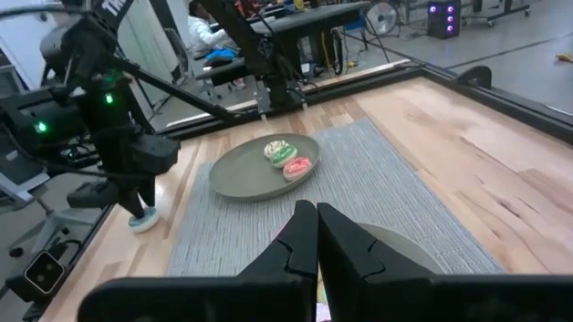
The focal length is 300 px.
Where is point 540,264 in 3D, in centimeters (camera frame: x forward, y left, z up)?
(26.9, -23.5, -9.6)

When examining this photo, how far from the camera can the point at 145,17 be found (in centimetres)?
434.9

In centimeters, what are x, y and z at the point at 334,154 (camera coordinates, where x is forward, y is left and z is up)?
(52.1, -8.4, 1.1)

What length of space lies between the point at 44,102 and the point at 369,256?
0.406m

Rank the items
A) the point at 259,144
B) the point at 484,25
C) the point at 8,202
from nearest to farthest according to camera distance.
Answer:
the point at 259,144 < the point at 8,202 < the point at 484,25

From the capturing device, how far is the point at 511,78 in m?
2.504

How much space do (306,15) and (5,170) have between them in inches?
70.83

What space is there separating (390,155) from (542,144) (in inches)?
8.02

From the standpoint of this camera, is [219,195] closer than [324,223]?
No

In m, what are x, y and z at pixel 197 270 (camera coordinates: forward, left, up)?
(0.362, 0.109, -0.135)

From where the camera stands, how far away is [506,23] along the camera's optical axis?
381.0 cm

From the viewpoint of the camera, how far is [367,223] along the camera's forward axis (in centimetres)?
33.6

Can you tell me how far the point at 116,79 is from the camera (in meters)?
0.384

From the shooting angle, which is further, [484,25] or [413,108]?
[484,25]

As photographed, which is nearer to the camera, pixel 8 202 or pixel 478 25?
pixel 8 202

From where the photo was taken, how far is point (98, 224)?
51.1cm

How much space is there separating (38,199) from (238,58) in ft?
5.955

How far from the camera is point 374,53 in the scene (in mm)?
3861

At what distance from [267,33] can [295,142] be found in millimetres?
265

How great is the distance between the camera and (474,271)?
0.279m

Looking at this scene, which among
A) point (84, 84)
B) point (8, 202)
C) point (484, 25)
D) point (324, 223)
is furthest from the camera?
point (484, 25)

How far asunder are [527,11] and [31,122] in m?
5.480

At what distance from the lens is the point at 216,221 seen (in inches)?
17.27
